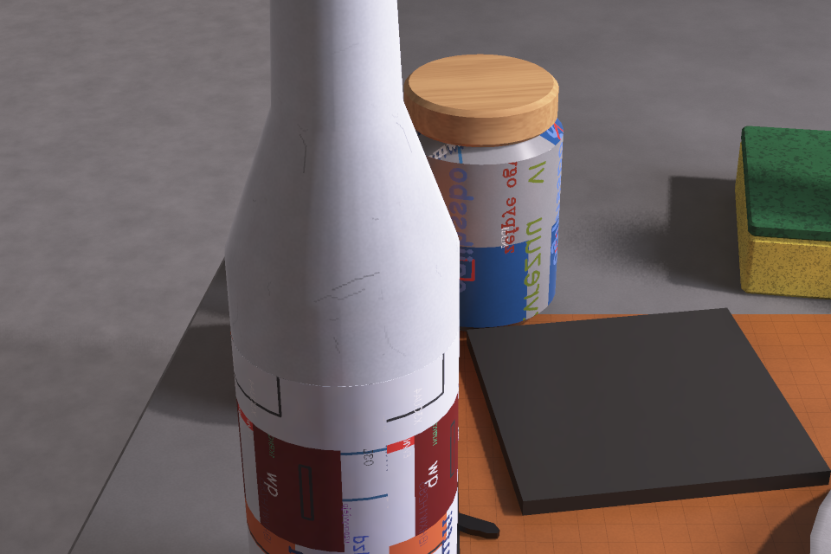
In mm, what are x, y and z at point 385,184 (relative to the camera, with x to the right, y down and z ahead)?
(-7, -22, 337)

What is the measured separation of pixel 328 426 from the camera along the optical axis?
0.357m

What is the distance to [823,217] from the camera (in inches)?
23.45

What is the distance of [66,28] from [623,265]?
2.858 m

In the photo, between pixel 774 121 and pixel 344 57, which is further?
pixel 774 121

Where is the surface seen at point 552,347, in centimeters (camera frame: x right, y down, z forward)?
(5.4, 2.8, 56.0)

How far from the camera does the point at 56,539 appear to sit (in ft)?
5.776

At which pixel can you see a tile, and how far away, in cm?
(638, 412), 52.3 cm

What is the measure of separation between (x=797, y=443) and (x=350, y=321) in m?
0.228

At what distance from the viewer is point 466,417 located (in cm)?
53.1

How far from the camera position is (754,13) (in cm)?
90.5

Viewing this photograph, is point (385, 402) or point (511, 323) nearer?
point (385, 402)

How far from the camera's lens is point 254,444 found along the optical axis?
375mm

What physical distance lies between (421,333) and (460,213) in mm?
200

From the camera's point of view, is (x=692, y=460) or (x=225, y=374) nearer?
(x=692, y=460)

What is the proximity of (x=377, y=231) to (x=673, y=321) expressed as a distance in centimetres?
26.5

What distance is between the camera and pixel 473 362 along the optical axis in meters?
0.560

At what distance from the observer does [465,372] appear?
0.557 m
